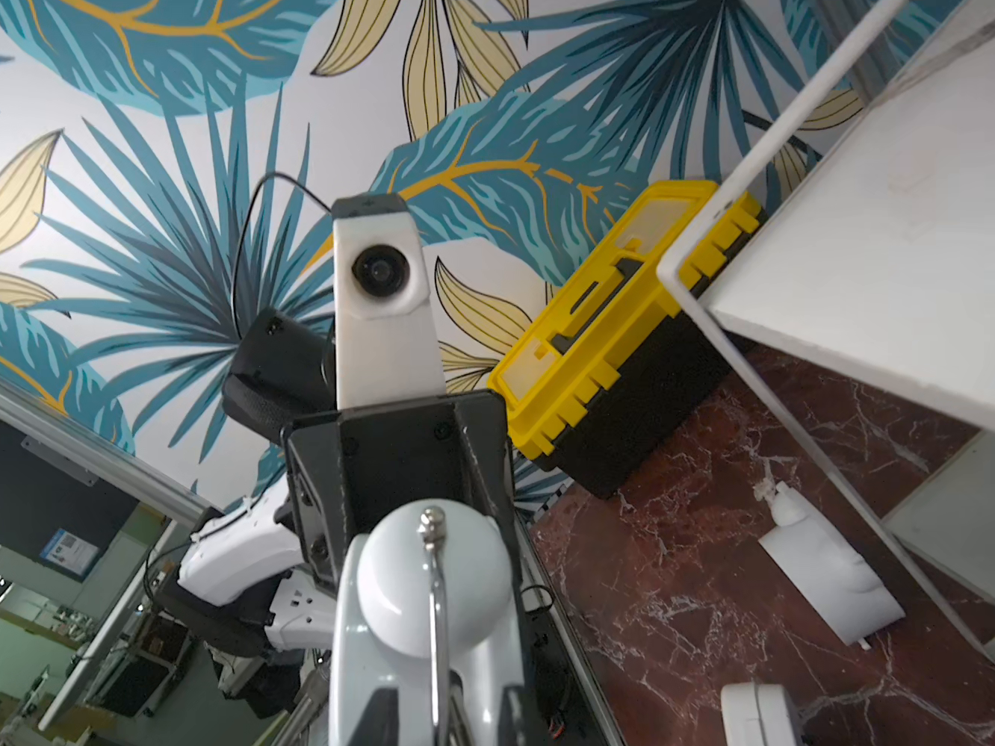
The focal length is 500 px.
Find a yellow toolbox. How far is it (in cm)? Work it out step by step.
Position in the image: (609, 370)
Endpoints: (571, 278), (708, 393)
Size in the image = sqrt((708 - 571)^2 + (393 - 278)^2) = 179 px
Actual size: about 21.6 cm
Distance = focal length * actual size / size in the image = 500 * 21.6 / 179 = 60.3 cm
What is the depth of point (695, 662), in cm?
46.6
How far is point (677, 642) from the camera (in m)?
0.489
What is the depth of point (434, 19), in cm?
56.4
